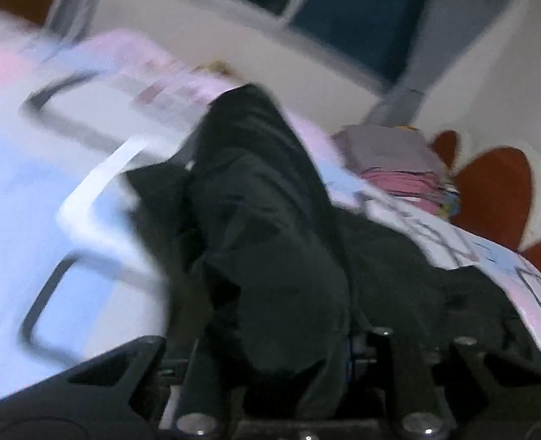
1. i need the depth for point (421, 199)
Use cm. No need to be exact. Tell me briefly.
The estimated depth of point (421, 199) from the camera is 164 centimetres.
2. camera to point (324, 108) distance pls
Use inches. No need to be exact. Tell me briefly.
In this image, the depth of point (324, 108) is roughly 84 inches.
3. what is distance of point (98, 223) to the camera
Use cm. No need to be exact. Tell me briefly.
The z-distance from the camera to point (98, 223) is 33 centimetres.
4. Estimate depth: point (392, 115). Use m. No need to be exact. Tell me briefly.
From the lens, point (392, 115) is about 2.12 metres away.
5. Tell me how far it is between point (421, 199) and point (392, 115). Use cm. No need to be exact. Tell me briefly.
The real-world distance between point (421, 199) and point (392, 115) is approximately 72 centimetres.
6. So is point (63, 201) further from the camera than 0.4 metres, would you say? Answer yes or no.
no
